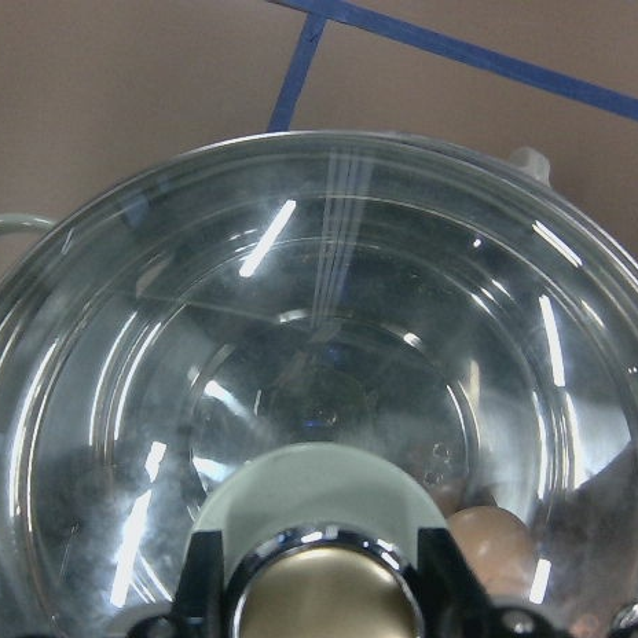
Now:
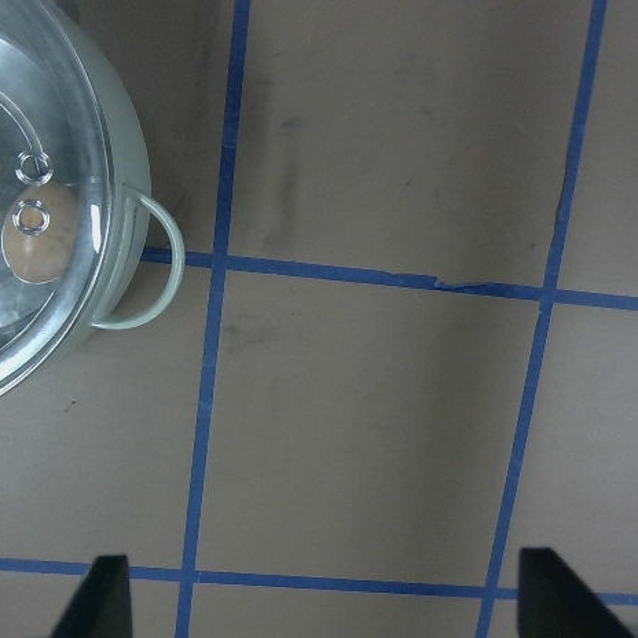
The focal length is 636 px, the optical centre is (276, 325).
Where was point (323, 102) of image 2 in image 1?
out of view
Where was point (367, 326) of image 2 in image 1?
out of view
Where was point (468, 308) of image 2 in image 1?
out of view
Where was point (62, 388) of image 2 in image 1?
out of view
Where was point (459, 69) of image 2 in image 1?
out of view
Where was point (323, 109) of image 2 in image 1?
out of view
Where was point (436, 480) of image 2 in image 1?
out of view
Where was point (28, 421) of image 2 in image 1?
out of view
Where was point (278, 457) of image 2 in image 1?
out of view
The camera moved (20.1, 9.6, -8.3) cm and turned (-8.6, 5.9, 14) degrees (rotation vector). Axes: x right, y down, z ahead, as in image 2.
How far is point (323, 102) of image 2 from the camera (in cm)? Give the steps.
Same point in image 1: out of view, so can't triangulate
Estimated depth ~ 42.1 cm
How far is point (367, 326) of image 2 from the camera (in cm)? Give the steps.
Same point in image 1: out of view, so can't triangulate
Estimated depth ~ 45.2 cm
